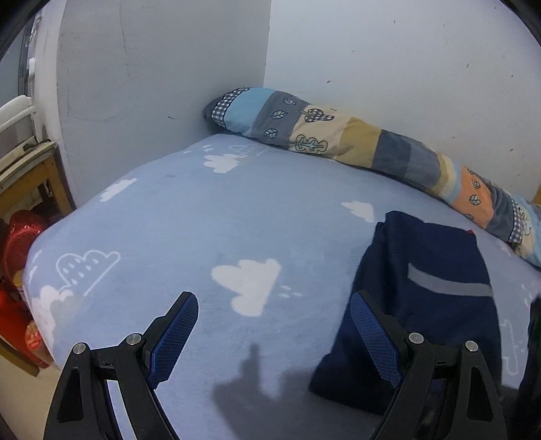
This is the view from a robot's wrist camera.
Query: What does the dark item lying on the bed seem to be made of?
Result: fabric
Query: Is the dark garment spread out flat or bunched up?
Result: bunched up
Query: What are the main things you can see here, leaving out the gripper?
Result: bed, dark garment, patterned bolster, wall, wooden furniture
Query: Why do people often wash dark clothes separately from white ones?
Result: so the dye doesn't stain the whites
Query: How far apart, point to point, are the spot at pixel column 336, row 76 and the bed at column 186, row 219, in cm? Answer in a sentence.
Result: The vector from the spot at pixel column 336, row 76 to the bed at column 186, row 219 has a length of 106.2 cm.
